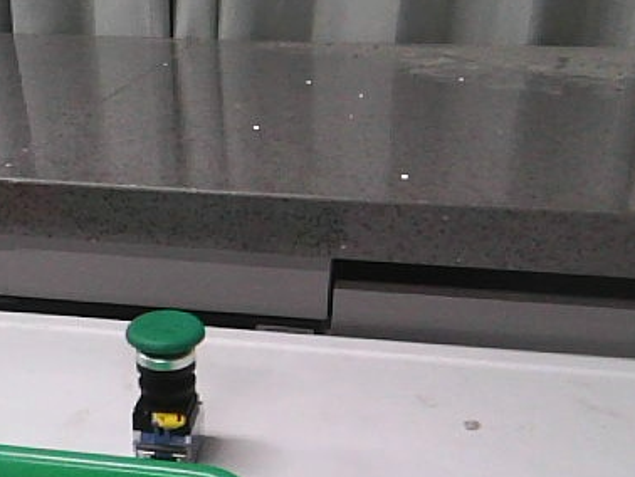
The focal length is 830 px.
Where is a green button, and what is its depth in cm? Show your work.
Location: (162, 335)
Edge pixels: (126, 333), (204, 333)
Size in pixels = 204 − 126 = 78 px
True size ≈ 3.7 cm
Distance = focal length × true size ÷ size in pixels = 830 × 3.7 ÷ 78 = 39.4 cm
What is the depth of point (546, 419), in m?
0.465
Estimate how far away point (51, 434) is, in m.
0.455
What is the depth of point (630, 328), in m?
0.518
